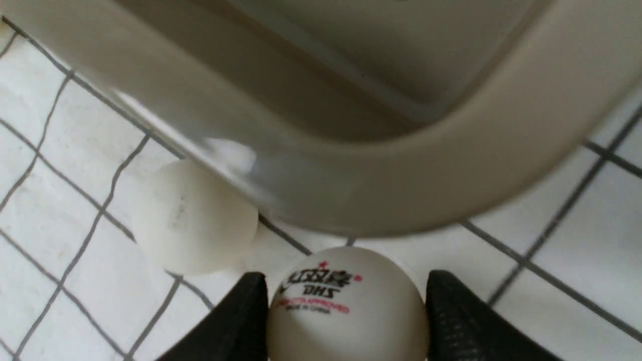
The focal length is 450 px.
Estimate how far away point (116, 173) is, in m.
0.190
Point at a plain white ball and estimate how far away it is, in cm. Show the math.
Location: (194, 221)
Opposite edges: (145, 183), (235, 261)
Span in pixels = √((235 − 145)² + (261 − 183)²) = 119 px
Actual span ≈ 3.8 cm
Distance = focal length × actual span / span in pixels = 450 × 3.8 / 119 = 14.4 cm
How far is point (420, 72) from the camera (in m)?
0.152
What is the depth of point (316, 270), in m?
0.105
